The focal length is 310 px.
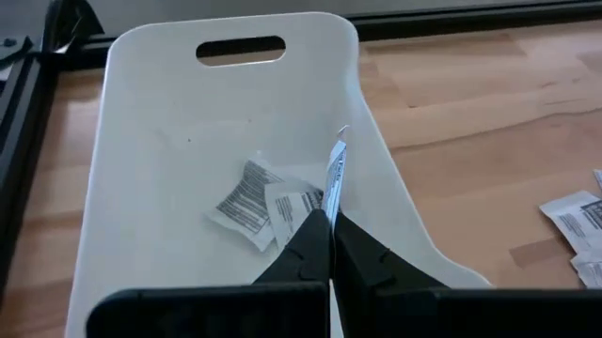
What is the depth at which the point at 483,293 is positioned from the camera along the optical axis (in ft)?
0.117

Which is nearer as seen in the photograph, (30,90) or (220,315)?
(220,315)

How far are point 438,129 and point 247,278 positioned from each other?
19.3cm

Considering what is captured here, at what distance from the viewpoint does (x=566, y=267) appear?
0.643 ft

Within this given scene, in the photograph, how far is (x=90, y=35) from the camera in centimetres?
26.5

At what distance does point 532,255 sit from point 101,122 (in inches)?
10.23

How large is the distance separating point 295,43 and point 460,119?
6.37 inches

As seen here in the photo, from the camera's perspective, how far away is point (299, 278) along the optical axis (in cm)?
6.2

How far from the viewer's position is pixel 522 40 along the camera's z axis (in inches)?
13.42

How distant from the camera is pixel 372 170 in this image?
0.574ft

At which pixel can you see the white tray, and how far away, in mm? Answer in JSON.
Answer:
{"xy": [150, 122], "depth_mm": 191}

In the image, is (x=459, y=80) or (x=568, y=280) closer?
(x=568, y=280)

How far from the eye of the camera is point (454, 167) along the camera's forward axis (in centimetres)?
23.4

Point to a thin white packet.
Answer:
[333, 173]

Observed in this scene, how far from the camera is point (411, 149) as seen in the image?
0.240 meters

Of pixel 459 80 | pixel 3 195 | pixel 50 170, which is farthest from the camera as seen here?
pixel 459 80

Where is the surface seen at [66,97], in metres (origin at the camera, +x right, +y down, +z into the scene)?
(-0.186, -0.059, 0.236)

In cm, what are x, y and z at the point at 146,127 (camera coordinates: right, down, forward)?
(-9.7, -2.7, 18.7)

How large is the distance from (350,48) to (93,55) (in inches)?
8.34
